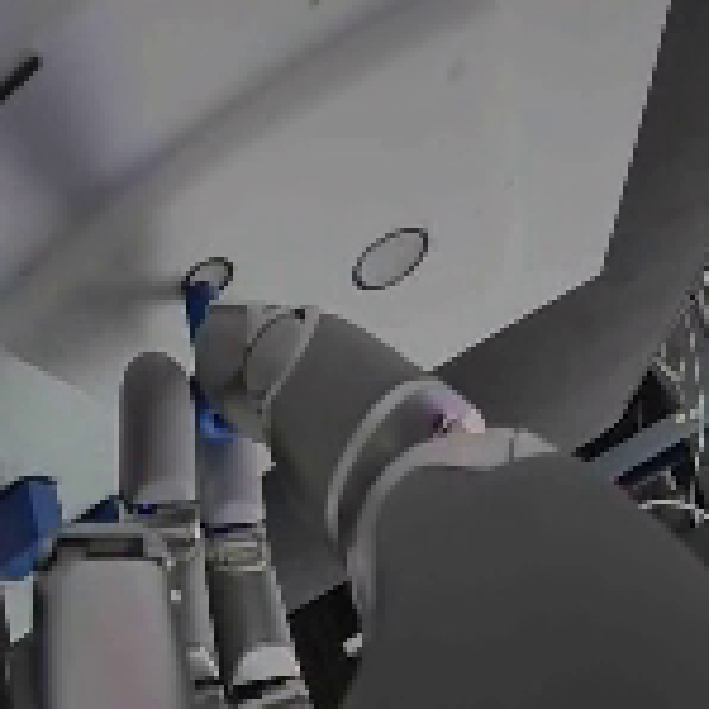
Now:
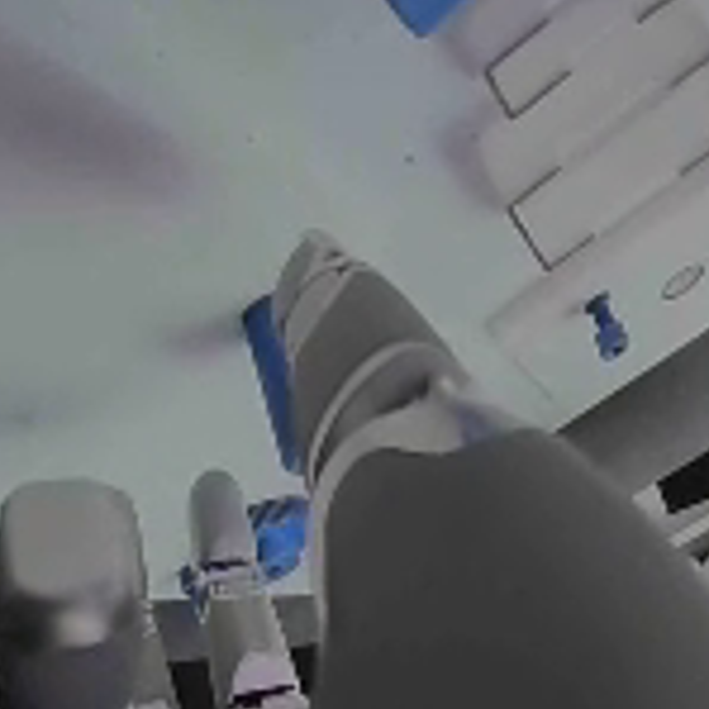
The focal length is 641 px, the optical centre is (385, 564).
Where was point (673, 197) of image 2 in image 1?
[340, 65]
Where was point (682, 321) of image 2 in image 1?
[408, 340]
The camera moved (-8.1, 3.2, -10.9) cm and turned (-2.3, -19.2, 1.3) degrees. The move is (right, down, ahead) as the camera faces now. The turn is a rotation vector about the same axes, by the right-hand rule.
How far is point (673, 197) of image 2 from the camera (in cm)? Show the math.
Match in image 1: (340, 65)
Lens distortion: too large to triangulate
Depth ~ 20.4 cm
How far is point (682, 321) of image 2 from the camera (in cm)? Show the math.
Match in image 1: (408, 340)
Lens distortion: too large to triangulate
Depth ~ 31.1 cm
